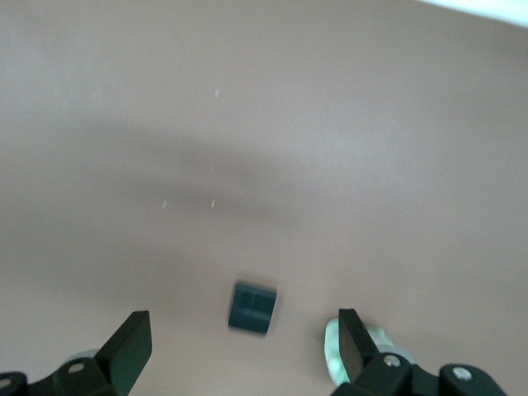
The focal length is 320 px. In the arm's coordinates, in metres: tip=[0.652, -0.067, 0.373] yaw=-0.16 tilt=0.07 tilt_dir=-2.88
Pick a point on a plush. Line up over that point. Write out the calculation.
Plush: pixel (332, 351)
Where the gripper would land: (272, 202)
Gap right in the image ≈ 0.093 m
Gap up in the image ≈ -0.222 m
Image right, in the arm's axes = (cos(yaw), sin(yaw)) = (cos(-0.16), sin(-0.16)) = (0.987, -0.159)
Image up, in the arm's axes = (-sin(yaw), cos(yaw)) = (0.159, 0.987)
Move = gap right · image right + gap up · image up = 0.093 · (0.987, -0.159) + (-0.222) · (0.159, 0.987) = (0.056, -0.234) m
Goal = tip + move = (0.652, -0.067) + (0.056, -0.234) = (0.708, -0.301) m
Distance to move = √(0.056² + (-0.234)²) = 0.241 m
Already lined up (within 0.02 m)? 0.241 ≥ 0.02, so no
